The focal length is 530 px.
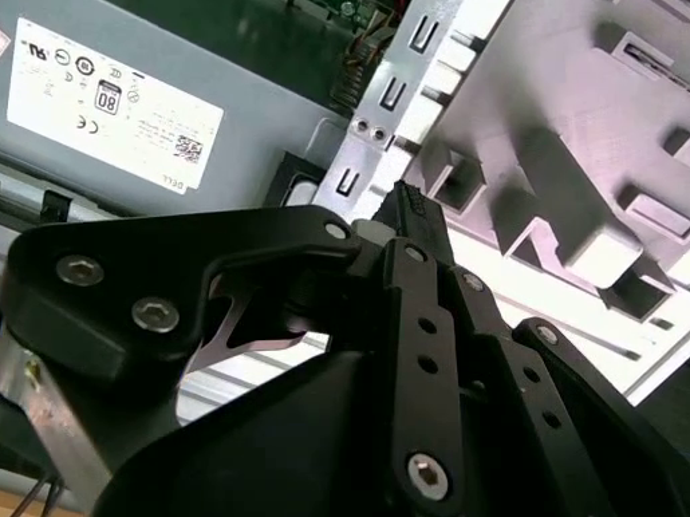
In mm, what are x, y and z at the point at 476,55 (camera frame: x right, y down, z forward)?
(84, -130, 333)

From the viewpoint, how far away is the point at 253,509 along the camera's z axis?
6.1cm

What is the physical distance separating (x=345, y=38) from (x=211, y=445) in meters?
0.294

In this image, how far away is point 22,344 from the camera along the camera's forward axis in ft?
0.256

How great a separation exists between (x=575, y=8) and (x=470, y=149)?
0.345 ft

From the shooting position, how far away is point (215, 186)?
0.222m

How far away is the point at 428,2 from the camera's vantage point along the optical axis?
6.47 inches

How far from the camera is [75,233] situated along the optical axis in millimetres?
85

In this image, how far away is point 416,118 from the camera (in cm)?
35.8

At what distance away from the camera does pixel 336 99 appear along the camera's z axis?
21.2 cm

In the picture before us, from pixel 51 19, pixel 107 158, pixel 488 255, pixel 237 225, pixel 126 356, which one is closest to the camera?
pixel 126 356

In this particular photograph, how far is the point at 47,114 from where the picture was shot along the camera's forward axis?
0.211 m

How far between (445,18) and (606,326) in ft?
1.183

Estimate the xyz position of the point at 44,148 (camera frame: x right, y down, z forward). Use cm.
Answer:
(-12.1, -4.5, 21.8)

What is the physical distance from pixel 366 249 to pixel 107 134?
139 mm

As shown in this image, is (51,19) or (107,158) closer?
(51,19)

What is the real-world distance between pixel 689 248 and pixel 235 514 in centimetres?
42.7

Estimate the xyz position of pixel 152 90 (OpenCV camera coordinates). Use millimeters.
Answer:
(-73, -64, 202)

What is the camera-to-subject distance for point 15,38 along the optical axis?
0.643 ft

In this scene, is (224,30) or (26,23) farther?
(224,30)

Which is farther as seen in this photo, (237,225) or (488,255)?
(488,255)

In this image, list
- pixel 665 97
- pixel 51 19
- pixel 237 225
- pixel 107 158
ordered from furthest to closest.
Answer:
pixel 665 97 → pixel 107 158 → pixel 51 19 → pixel 237 225

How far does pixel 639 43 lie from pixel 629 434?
10.90 inches
